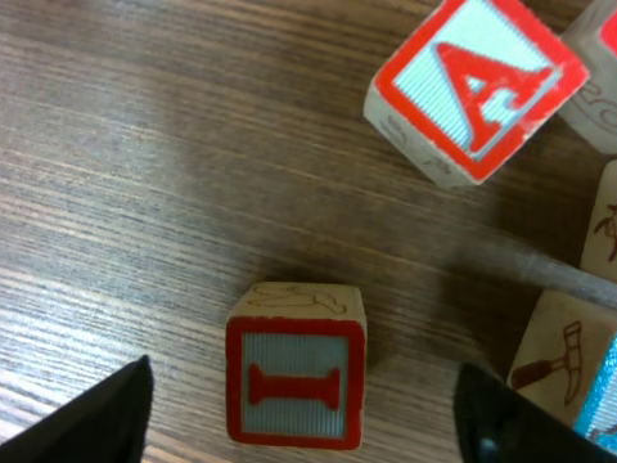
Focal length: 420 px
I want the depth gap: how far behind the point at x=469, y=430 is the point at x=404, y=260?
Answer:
Approx. 2.6 cm.
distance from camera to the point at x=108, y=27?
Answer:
Approx. 11.2 cm.
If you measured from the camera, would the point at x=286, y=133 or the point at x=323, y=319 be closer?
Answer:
The point at x=323, y=319.
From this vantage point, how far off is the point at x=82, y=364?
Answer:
Approx. 12.4 cm.
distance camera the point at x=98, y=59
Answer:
Approx. 11.3 cm.
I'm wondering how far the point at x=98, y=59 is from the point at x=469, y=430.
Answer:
Approx. 13.0 cm.
